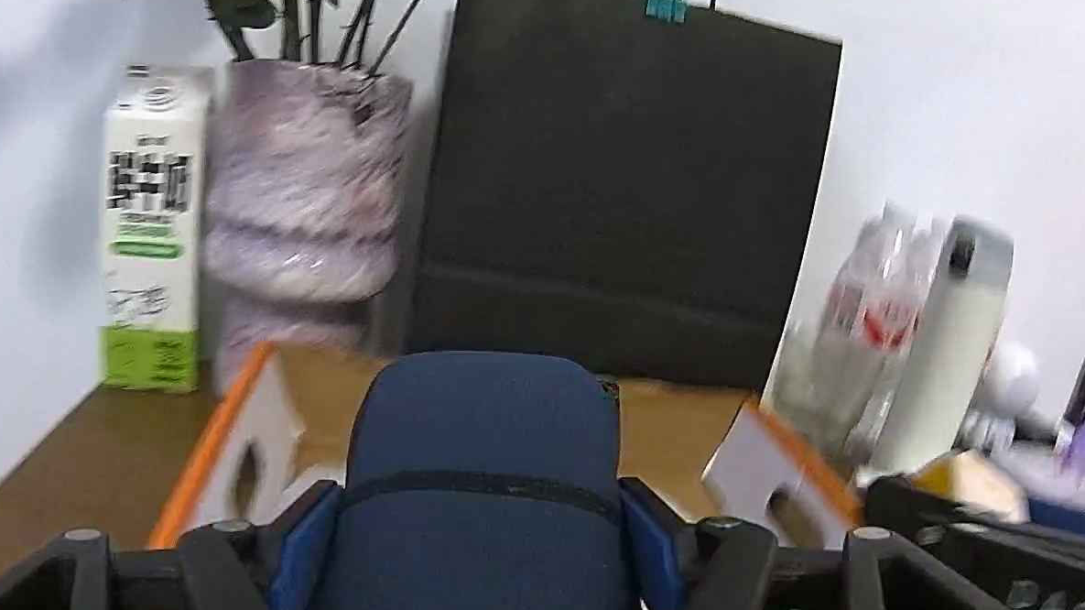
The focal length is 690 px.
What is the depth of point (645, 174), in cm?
42.1
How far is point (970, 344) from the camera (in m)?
0.42
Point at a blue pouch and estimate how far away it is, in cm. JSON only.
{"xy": [482, 498], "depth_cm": 12.5}
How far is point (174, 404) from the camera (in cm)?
45.6
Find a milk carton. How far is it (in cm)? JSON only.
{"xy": [153, 234], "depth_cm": 42.8}
